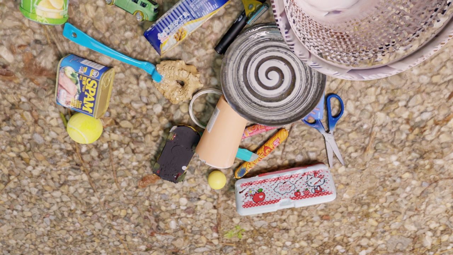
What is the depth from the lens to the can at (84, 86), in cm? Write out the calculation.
Edge pixels: (56, 76), (110, 95)
True size across the line of sight ≈ 10.8 cm
Apparent size = √((110 - 56)² + (95 - 76)²) = 57 px
Focal length ≈ 320 px
Depth = focal length × true size / apparent size = 320 × 10.8 / 57 = 60.6 cm
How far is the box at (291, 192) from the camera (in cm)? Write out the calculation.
Edge pixels: (235, 197), (333, 181)
True size across the line of sight ≈ 20.6 cm
Apparent size = √((333 - 235)² + (197 - 181)²) = 99 px
Depth = focal length × true size / apparent size = 320 × 20.6 / 99 = 66.6 cm
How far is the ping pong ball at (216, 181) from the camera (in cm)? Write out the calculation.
Edge pixels: (216, 170), (216, 189)
True size across the line of sight ≈ 4.2 cm
Apparent size = 189 - 170 = 19 px
Depth = focal length × true size / apparent size = 320 × 4.2 / 19 = 70.7 cm
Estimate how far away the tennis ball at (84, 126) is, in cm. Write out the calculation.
Edge pixels: (66, 128), (103, 128)
True size across the line of sight ≈ 7.2 cm
Apparent size = 103 - 66 = 37 px
Depth = focal length × true size / apparent size = 320 × 7.2 / 37 = 62.3 cm
